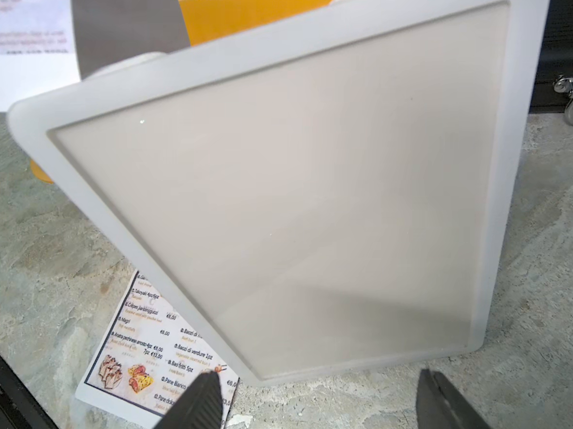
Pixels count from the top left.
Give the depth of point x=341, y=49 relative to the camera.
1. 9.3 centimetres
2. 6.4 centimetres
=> 1.
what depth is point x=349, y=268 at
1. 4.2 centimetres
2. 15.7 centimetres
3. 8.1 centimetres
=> 2.
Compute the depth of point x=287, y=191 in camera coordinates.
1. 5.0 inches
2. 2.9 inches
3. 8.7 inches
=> 1.
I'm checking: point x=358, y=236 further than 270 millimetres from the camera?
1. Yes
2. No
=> 2.
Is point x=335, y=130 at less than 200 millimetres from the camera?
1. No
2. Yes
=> 2.
